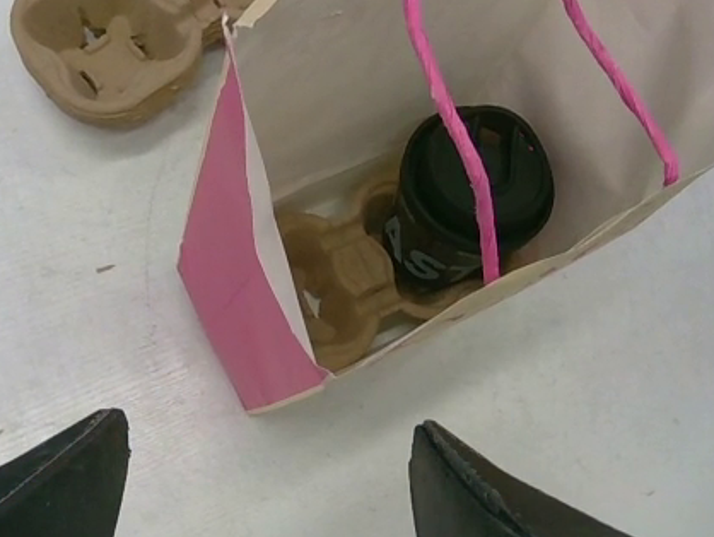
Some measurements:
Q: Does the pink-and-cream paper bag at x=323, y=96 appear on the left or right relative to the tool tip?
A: right
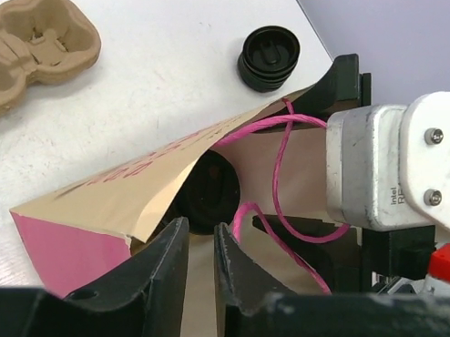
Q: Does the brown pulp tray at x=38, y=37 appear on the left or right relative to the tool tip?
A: left
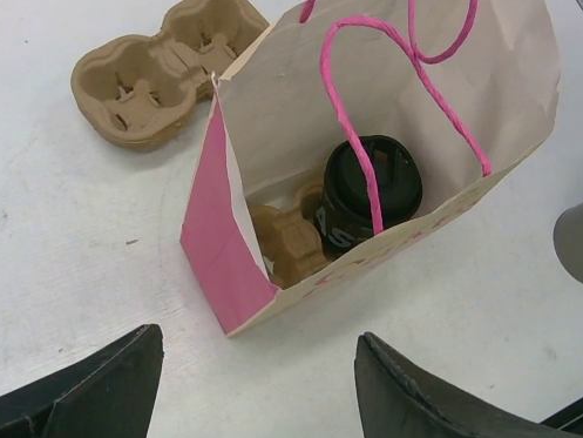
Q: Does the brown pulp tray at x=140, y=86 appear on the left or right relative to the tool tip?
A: left
